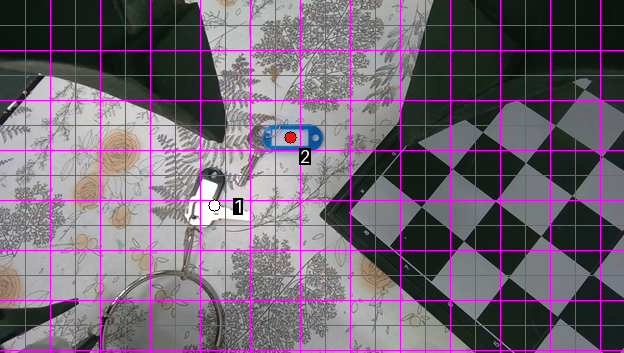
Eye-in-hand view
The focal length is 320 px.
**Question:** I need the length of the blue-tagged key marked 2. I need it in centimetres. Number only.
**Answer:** 4.9

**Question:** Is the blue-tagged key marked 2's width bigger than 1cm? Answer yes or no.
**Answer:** Yes.

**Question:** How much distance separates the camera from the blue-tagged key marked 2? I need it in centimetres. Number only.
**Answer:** 25.8

